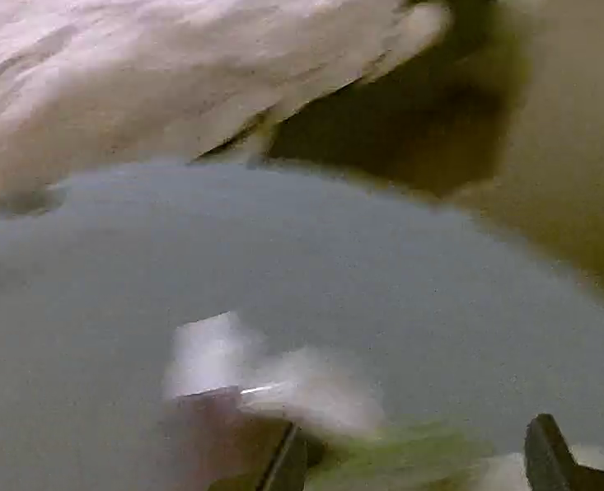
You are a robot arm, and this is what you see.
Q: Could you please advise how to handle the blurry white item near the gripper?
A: Slow down and grip it gently
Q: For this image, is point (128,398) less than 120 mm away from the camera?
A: Nope
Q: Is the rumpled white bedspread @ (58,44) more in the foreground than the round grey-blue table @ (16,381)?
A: Nope
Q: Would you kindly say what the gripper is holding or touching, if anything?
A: It's too blurry to be sure, but there are white, reddish-brown and green items close to the gripper's fingers.
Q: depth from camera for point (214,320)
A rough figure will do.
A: 223 mm
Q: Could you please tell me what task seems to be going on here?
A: Possibly handling items on a table
